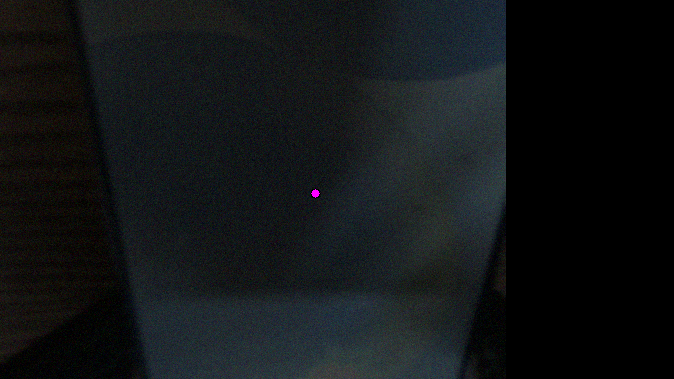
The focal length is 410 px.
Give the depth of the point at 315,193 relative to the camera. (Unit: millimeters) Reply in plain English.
Approximately 75 millimeters.

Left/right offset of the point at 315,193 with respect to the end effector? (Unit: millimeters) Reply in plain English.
For the point at 315,193: 5 millimeters right.

